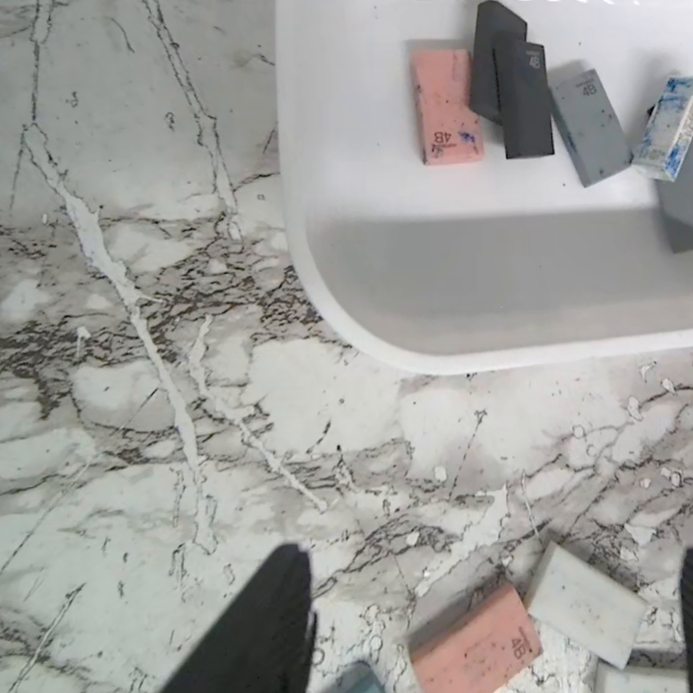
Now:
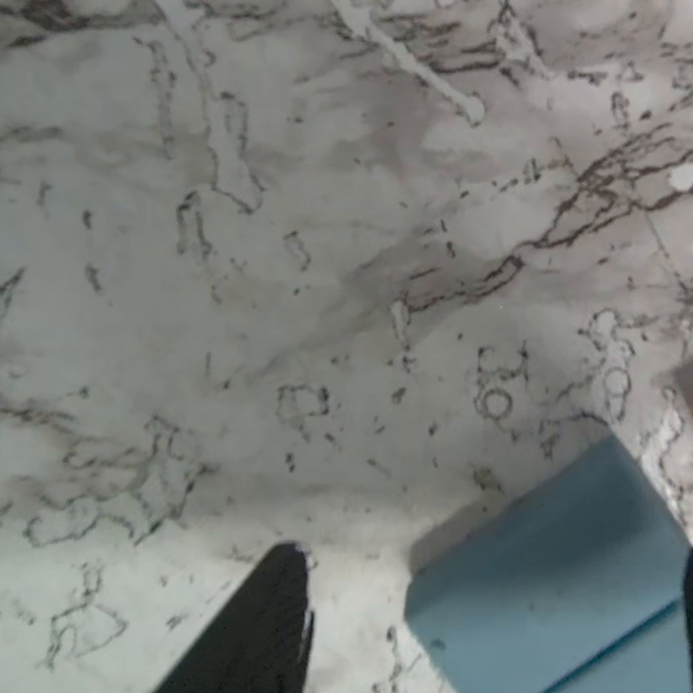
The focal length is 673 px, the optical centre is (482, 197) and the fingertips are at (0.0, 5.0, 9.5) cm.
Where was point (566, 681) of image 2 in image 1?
out of view
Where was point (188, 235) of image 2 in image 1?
[175, 566]
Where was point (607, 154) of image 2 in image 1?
[379, 527]
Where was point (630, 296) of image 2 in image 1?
[385, 597]
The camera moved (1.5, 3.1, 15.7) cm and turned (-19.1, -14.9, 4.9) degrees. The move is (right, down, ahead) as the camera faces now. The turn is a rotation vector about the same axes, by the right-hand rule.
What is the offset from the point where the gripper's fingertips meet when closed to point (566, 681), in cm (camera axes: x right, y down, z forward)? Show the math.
In image 1: out of view, so can't triangulate
Depth: about 11.0 cm
Right of the camera: about 1.4 cm
Down from the camera: about 7.4 cm
From the fingertips = (right, down, depth) - fingertips = (1.4, 7.4, 11.0) - (0.0, 5.0, 9.5) = (1.4, 2.4, 1.5) cm
Would the fingertips close on that exact spot? no
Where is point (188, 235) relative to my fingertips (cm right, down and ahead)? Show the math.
In image 1: (175, 566)
Lens distortion: small
With the camera's turn undone = (175, 566) rotated by (19.1, 14.9, -4.9) degrees = (408, 309)
Shift in x = 408 - 188 = 220 px
Pixels from centre = 408 - 482 = -74 px
Depth = (focal length * move right - pixels from centre * move ahead) / shift = (673 * 1.5 - (-74) * 15.7) / 220 = (1009.5 - (-1161.8)) / 220 = 2171.3 / 220 = 9.9 cm
Right of the camera = (x - centre x) * depth / focal length = (188 - 482) * 9.9 / 673 = -4.3 cm
Down from the camera = (y - centre y) * depth / focal length = (235 - 197) * 9.9 / 673 = 0.6 cm
From the fingertips = (right, down, depth) - fingertips = (-4.3, 0.6, 9.9) - (0.0, 5.0, 9.5) = (-4.3, -4.4, 0.4) cm
Would the fingertips close on that exact spot? no
